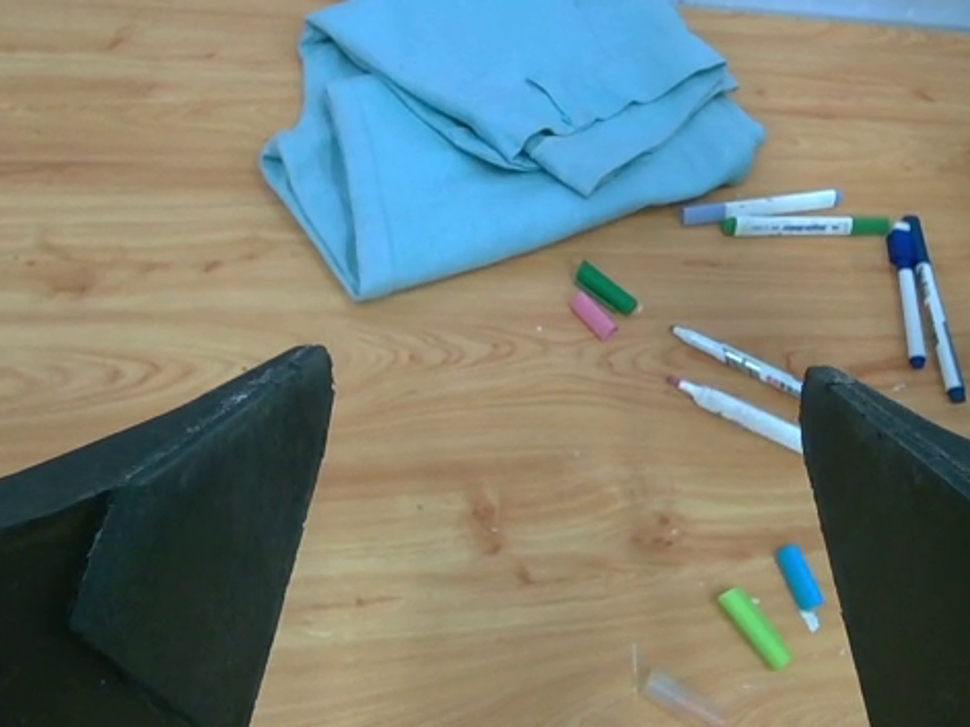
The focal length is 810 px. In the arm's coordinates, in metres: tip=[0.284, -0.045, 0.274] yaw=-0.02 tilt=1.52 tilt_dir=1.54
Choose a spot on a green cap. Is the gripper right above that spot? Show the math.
Green cap: at (744, 612)
Going straight down, the gripper lands at: (465, 668)
Error right in the image ≈ 0.129 m
Error up in the image ≈ 0.031 m
Image right, in the arm's axes = (cos(yaw), sin(yaw)) = (cos(-0.02), sin(-0.02)) = (1.000, -0.020)
Image up, in the arm's axes = (-sin(yaw), cos(yaw)) = (0.020, 1.000)
Move = error right * image right + error up * image up = 0.129 * (1.000, -0.020) + 0.031 * (0.020, 1.000) = (0.130, 0.028) m
Goal = tip + move = (0.284, -0.045) + (0.130, 0.028) = (0.414, -0.017) m
Length of the move = sqrt(0.130^2 + 0.028^2) = 0.133 m
Lined up (within 0.02 m)? 0.133 >= 0.02, so no
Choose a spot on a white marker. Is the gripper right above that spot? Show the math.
White marker: at (804, 200)
Going straight down, the gripper lands at: (465, 668)
Error right in the image ≈ 0.199 m
Error up in the image ≈ 0.301 m
Image right, in the arm's axes = (cos(yaw), sin(yaw)) = (cos(-0.02), sin(-0.02)) = (1.000, -0.020)
Image up, in the arm's axes = (-sin(yaw), cos(yaw)) = (0.020, 1.000)
Move = error right * image right + error up * image up = 0.199 * (1.000, -0.020) + 0.301 * (0.020, 1.000) = (0.205, 0.297) m
Goal = tip + move = (0.284, -0.045) + (0.205, 0.297) = (0.489, 0.252) m
Length of the move = sqrt(0.205^2 + 0.297^2) = 0.361 m
Lined up (within 0.02 m)? 0.361 >= 0.02, so no
